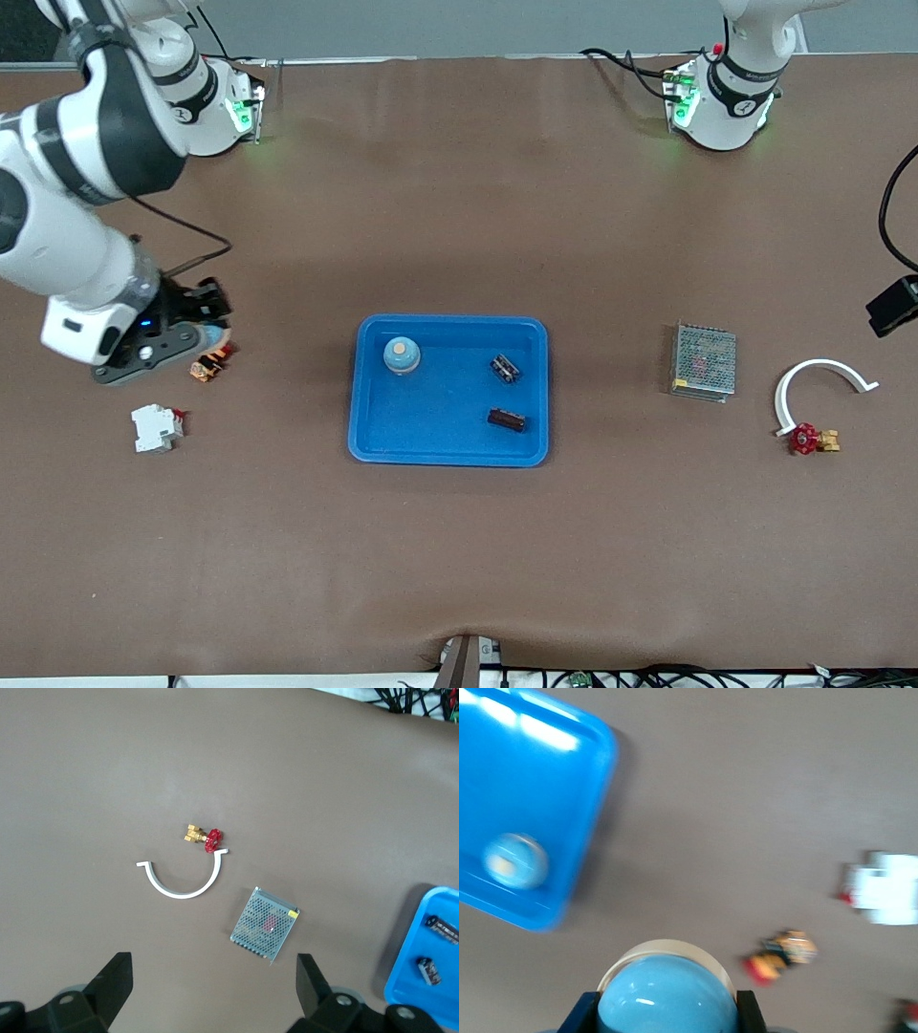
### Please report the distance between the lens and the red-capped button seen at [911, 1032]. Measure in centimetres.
It's 39.9 cm away.

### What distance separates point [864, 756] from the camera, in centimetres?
Depth: 39.0 cm.

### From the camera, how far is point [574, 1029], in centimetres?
I'd say 12.1 cm.

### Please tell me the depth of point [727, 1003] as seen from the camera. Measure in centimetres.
Close to 13.1 cm.

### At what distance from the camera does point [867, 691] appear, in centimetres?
The depth is 38.0 cm.

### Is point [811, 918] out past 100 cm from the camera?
no

